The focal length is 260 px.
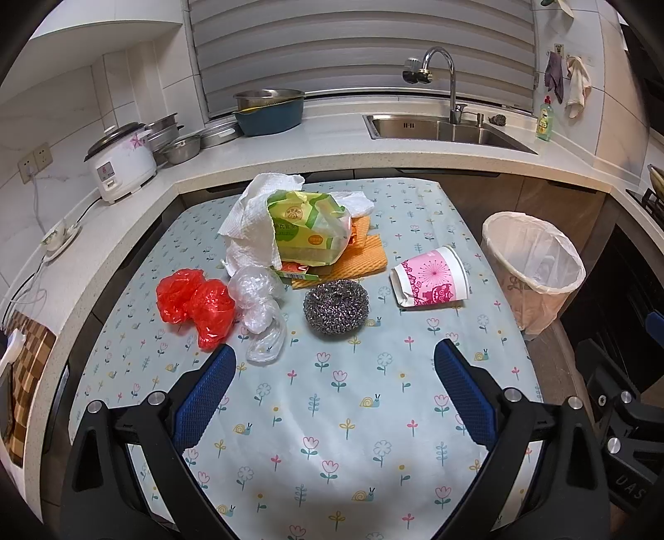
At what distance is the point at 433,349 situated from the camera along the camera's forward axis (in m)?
0.263

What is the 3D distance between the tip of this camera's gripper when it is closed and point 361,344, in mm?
163

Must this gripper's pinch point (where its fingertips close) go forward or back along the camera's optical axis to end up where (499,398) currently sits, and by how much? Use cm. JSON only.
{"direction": "back", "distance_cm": 6.6}

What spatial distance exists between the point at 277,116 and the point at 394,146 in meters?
0.455

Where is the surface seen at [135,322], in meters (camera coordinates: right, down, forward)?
(-0.343, 0.091, 0.341)

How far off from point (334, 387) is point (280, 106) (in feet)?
2.844

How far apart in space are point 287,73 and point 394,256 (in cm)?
102.5

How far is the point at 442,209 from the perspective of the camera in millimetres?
464

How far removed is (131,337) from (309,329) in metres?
0.309

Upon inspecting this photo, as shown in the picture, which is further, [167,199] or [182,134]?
[182,134]

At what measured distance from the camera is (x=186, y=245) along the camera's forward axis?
48.8 cm

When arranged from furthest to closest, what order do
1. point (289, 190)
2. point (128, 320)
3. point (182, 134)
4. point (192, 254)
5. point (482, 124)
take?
1. point (182, 134)
2. point (482, 124)
3. point (192, 254)
4. point (128, 320)
5. point (289, 190)

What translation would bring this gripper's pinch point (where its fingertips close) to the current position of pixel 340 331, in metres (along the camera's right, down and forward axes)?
(0.009, 0.032, 0.141)

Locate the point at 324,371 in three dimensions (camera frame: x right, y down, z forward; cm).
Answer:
(-0.9, 11.0, 26.3)

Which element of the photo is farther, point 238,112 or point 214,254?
point 238,112

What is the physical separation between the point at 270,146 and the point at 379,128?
1.630 ft

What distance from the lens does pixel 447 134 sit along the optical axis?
2.966ft

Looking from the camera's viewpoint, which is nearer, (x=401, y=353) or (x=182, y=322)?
(x=401, y=353)

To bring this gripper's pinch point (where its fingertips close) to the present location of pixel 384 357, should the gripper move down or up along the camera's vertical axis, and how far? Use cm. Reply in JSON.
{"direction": "down", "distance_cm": 6.1}

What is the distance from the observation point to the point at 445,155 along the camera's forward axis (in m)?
0.540

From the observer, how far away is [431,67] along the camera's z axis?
816 mm

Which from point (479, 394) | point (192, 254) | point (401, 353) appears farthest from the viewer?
point (192, 254)

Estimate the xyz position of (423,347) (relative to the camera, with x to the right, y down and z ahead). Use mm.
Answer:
(103, 87, 268)

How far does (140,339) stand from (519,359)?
0.534 meters

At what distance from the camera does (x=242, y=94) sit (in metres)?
0.783

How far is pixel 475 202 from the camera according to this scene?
2.087 ft

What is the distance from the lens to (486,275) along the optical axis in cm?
33.1
